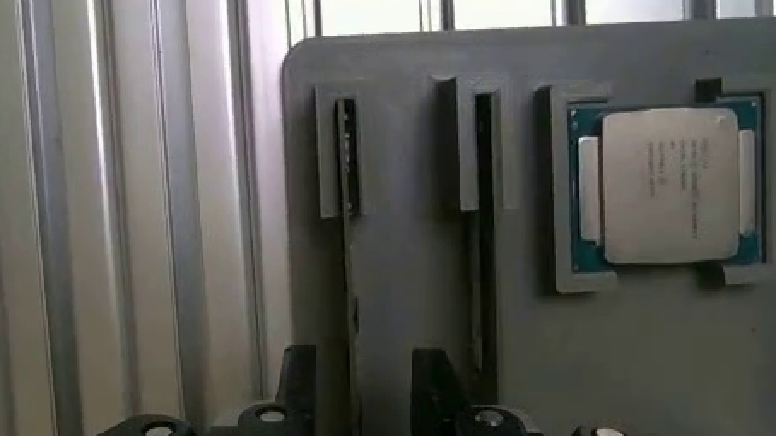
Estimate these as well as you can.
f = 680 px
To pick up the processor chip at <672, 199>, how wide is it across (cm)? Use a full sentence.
Edge to edge, the processor chip at <672, 199> spans 3.8 cm.
